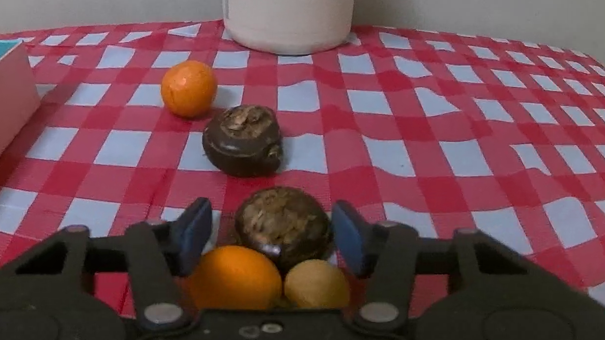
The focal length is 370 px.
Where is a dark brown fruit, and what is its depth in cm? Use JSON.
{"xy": [242, 139], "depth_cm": 19.1}
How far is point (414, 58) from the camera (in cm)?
33.5
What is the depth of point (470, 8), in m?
0.428
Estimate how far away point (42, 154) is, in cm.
20.7
